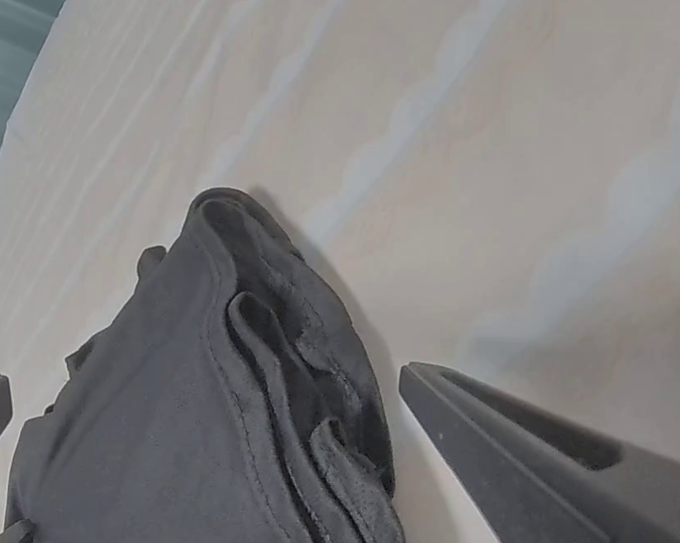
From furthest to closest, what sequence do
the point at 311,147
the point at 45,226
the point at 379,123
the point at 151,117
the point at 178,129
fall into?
the point at 45,226
the point at 151,117
the point at 178,129
the point at 311,147
the point at 379,123

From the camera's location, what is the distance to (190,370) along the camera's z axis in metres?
0.17

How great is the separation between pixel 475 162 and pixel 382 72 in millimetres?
56

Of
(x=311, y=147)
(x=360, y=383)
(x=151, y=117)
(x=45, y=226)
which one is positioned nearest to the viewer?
(x=360, y=383)

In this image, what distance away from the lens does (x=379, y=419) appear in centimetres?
13.3

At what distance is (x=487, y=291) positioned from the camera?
0.423 feet

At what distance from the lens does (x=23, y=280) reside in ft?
1.51

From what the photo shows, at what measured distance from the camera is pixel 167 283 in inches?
7.07

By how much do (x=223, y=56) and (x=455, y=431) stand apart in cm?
23.7

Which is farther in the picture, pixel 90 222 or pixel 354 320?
pixel 90 222

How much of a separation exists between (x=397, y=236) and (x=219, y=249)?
67 mm

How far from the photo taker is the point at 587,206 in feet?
0.37

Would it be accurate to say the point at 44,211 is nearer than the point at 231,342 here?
No

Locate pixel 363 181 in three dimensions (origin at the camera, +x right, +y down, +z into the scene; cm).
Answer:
(0.9, -3.3, 16.1)

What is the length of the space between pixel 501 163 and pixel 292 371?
0.297ft

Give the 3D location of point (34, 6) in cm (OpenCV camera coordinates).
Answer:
(-106.8, -94.3, 107.7)

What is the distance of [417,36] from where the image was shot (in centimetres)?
15.1

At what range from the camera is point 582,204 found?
0.375ft

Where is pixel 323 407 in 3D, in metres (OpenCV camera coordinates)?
(-0.004, 0.043, 0.141)

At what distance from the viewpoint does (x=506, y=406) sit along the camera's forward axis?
0.283ft

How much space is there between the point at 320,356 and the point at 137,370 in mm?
95

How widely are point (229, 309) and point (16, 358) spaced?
43.2 centimetres

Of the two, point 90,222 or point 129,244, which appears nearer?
point 129,244
